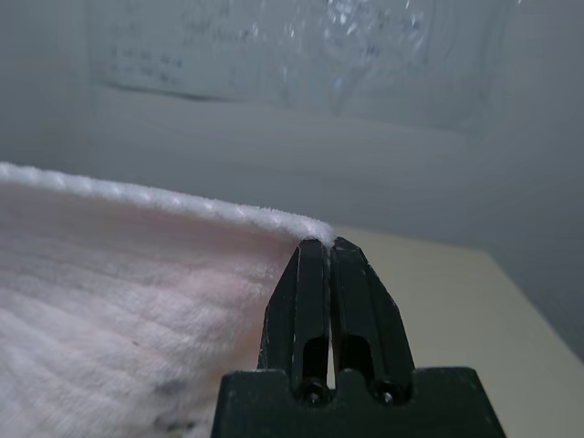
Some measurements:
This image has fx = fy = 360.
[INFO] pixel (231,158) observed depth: 1295 millimeters.
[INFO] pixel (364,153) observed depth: 1191 millimeters.
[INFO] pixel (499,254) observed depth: 1207 millimeters.
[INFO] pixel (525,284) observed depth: 1227 millimeters.
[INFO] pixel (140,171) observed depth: 1381 millimeters.
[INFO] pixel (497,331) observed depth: 602 millimeters.
